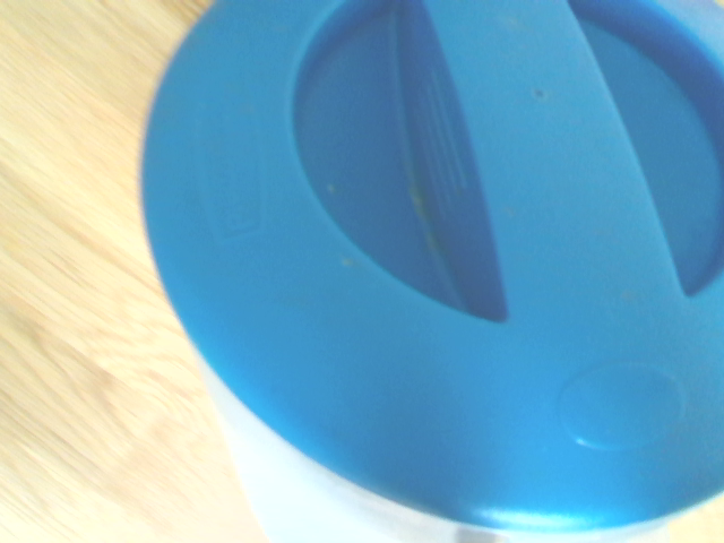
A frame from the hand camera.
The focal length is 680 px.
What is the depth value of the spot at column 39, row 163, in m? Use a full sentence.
Measured from the camera, the spot at column 39, row 163 is 0.323 m away.

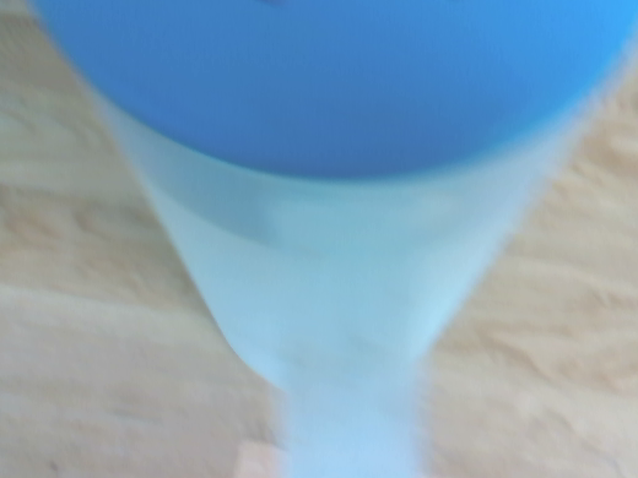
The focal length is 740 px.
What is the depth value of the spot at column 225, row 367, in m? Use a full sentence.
Measured from the camera, the spot at column 225, row 367 is 0.351 m away.

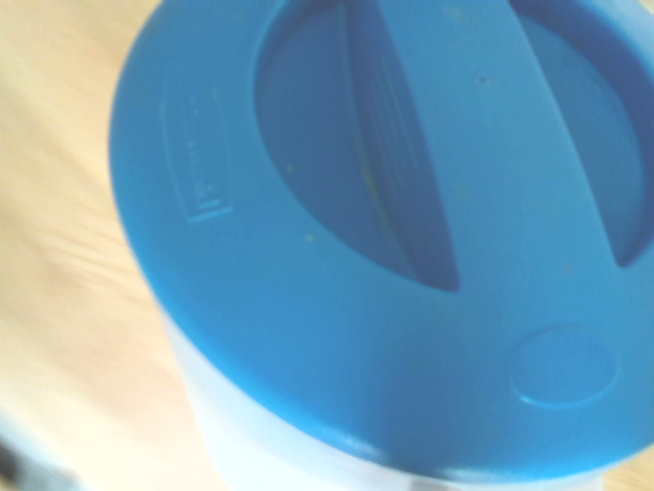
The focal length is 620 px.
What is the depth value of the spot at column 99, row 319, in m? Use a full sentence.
Measured from the camera, the spot at column 99, row 319 is 0.383 m away.

